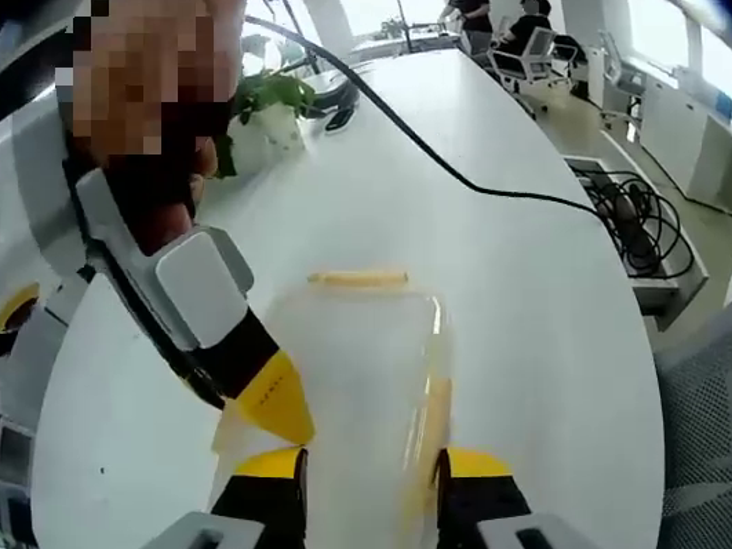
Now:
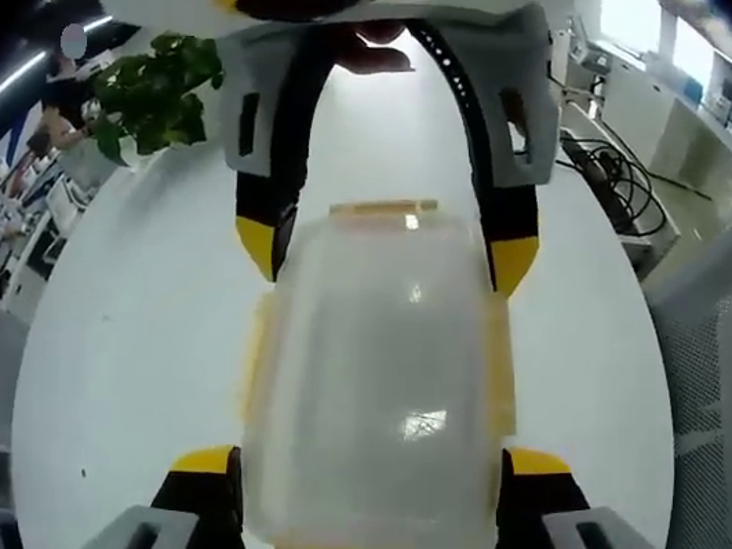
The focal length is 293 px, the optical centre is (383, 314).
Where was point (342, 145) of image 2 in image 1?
[360, 189]
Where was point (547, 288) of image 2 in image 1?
[543, 352]
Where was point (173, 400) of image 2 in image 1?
[188, 423]
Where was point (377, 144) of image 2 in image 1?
[393, 189]
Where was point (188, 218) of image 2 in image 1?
hidden
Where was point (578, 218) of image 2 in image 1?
[590, 270]
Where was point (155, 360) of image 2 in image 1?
[177, 385]
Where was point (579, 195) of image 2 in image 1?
[596, 242]
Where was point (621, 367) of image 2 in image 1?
[612, 438]
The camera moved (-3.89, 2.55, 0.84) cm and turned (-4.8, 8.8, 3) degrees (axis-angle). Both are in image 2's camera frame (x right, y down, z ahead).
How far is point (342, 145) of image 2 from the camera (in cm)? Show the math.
In image 1: (360, 189)
Lens distortion: too large to triangulate
Depth by eye: about 31.9 cm
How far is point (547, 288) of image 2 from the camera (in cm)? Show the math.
In image 1: (543, 352)
Lens distortion: too large to triangulate
Depth by eye: about 19.8 cm
